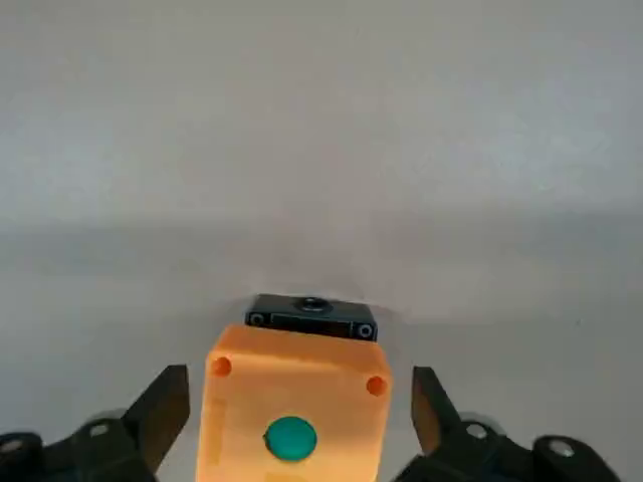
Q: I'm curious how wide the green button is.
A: 0.8 in
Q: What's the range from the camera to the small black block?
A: 8.0 in
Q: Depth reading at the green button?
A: 6.1 in
